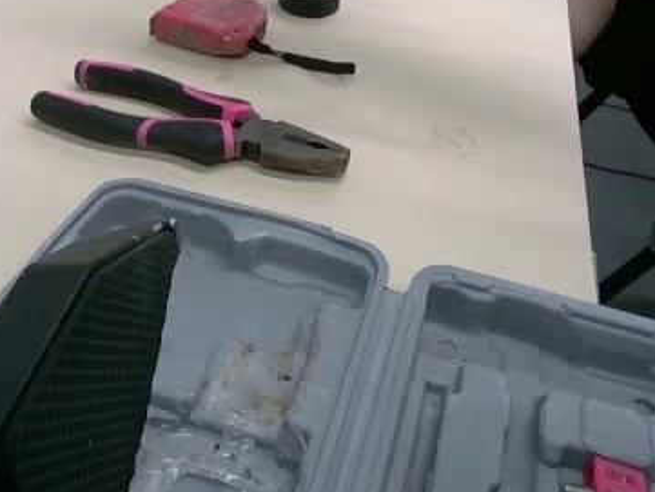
what is distance between the point at column 285, row 216 and the point at column 267, row 200
[centimetres]
About 5.0 cm.
What's the depth of the point at column 285, row 216 in this frame? [centimetres]
Maybe 27.3 cm.
I'd like the distance from the camera to the point at column 488, row 108. [centimetres]
The camera is 40.4 cm from the point at column 488, row 108.
Range to the point at column 267, row 200? [centimetres]
It's roughly 32.1 cm from the lens.
